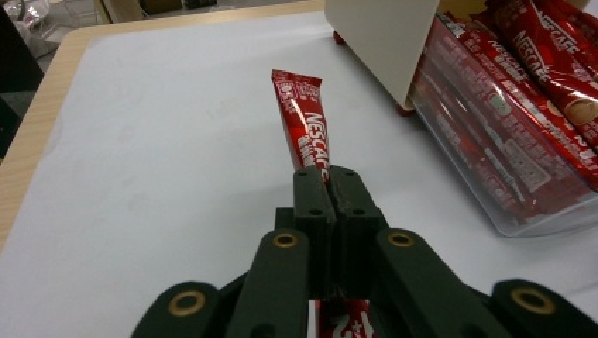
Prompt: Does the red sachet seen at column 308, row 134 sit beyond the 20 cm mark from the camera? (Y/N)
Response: N

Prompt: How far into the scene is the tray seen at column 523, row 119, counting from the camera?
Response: approximately 14.2 cm

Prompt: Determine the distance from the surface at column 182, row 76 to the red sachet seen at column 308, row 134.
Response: approximately 19.4 cm

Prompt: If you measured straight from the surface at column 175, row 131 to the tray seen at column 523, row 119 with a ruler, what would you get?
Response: approximately 21.7 cm

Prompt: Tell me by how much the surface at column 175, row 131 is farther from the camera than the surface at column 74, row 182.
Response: approximately 3.2 cm

